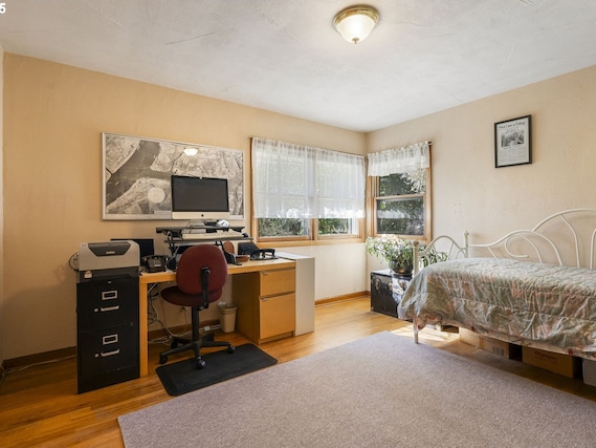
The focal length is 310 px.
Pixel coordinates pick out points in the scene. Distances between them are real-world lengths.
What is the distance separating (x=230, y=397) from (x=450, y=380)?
1.53 meters

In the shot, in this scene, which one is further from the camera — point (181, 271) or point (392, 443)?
point (181, 271)

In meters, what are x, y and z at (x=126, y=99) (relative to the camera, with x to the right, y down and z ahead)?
(-1.60, -1.16, 2.88)

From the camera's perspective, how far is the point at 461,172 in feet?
12.0

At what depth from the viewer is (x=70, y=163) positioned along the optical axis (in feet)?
8.64

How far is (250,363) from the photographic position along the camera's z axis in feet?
8.18

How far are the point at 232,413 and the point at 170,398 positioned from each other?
1.54ft

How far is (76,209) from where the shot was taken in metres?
2.66

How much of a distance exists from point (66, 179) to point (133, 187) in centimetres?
51

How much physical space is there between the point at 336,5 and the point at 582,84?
242cm

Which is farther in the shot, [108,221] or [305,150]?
[305,150]

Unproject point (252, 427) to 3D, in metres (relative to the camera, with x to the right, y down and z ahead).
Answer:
(-0.25, 1.12, 1.73)

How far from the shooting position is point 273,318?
9.69 ft

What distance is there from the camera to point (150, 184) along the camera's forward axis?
9.74 ft

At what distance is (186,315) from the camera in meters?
3.15

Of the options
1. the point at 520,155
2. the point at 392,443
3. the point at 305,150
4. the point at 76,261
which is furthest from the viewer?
the point at 305,150

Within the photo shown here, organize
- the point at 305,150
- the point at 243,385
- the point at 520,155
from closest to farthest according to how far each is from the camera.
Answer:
1. the point at 243,385
2. the point at 520,155
3. the point at 305,150

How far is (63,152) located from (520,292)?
3.71m

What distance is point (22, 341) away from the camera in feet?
8.05

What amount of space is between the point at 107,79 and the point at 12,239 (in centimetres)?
156

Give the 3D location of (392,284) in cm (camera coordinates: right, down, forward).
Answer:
(112, 72, 375)

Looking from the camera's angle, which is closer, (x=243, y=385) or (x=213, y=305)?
(x=243, y=385)

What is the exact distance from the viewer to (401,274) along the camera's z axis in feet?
12.3
